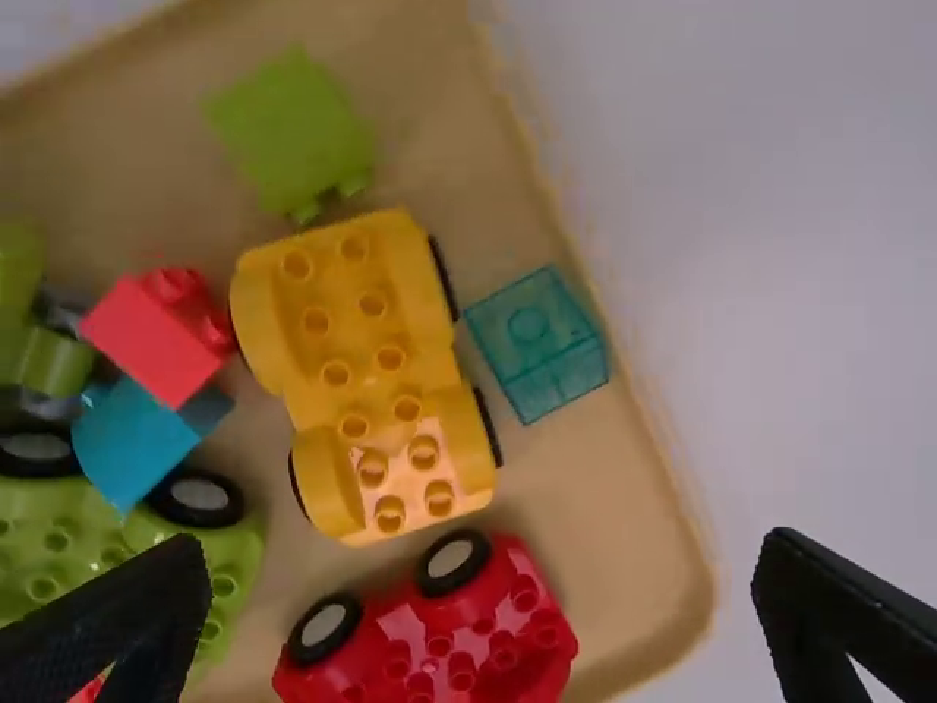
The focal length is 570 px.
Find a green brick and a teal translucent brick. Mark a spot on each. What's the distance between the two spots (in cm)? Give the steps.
Green brick: pixel (295, 129), depth ≈ 15.4 cm
Teal translucent brick: pixel (540, 341), depth ≈ 18.3 cm
Difference in the image plane ≈ 9.0 cm
Depth difference = 18.3 - 15.4 = 2.9 cm
Straight-line distance = √(difference in the image plane² + depth difference²) = √(9.0² + 2.9²) = 9.5 cm
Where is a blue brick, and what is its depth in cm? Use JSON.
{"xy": [139, 441], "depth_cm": 15.2}
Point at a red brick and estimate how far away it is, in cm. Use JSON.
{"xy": [154, 333], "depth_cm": 14.7}
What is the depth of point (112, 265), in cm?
17.4
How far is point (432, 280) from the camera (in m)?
0.153
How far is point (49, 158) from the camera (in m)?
0.167
